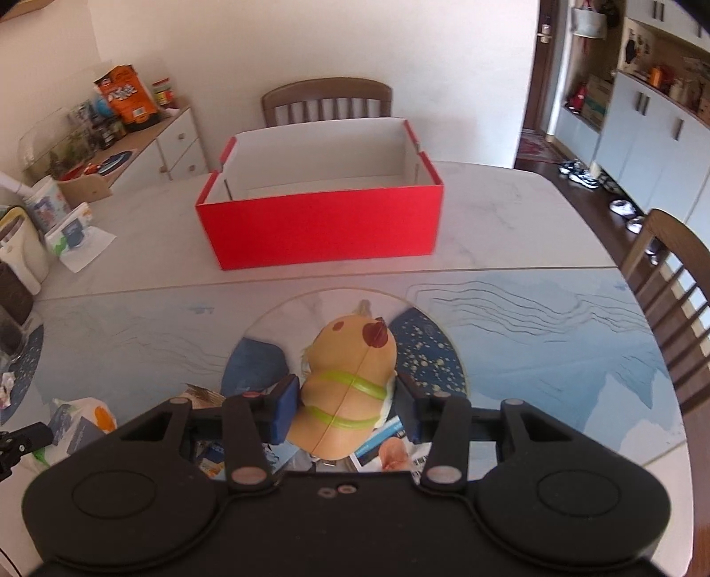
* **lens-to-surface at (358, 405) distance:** 13.0 cm
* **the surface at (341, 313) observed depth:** 36.6 cm
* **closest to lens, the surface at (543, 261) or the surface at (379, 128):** the surface at (543, 261)
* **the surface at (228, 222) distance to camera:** 35.1 cm
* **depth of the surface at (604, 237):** 159.9 cm
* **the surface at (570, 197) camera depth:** 186.2 cm
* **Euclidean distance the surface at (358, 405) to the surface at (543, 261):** 39.8 cm
